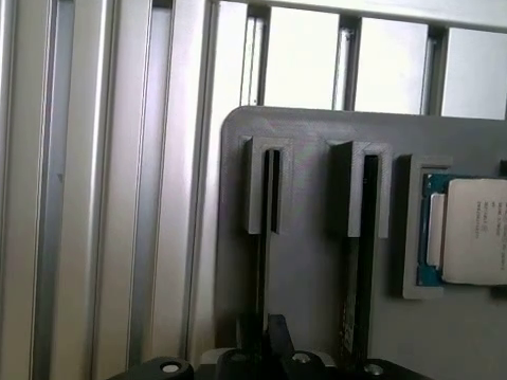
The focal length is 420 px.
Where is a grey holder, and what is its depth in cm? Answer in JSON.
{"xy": [307, 161], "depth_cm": 17.0}
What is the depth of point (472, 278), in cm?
16.3
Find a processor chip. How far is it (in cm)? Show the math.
Position in the image: (484, 230)
Opposite edges: (487, 285), (496, 179)
Size in pixels = √((496 - 487)² + (285 - 179)²) = 106 px
True size ≈ 4.2 cm
Distance from the camera = focal length × true size / size in pixels = 420 × 4.2 / 106 = 16.6 cm
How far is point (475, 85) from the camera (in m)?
0.183
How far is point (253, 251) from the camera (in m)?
0.172
